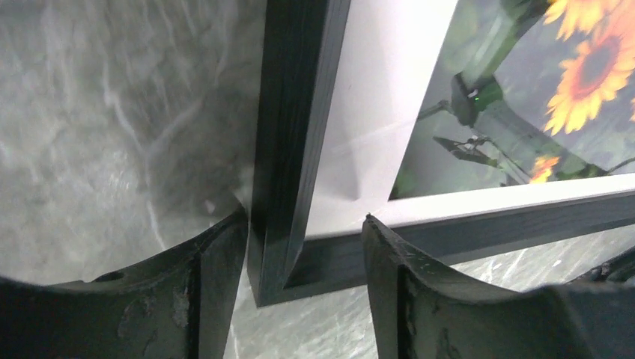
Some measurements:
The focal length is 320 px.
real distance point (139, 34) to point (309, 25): 2.0 in.
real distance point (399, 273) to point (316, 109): 2.3 in.
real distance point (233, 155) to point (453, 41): 4.0 in.
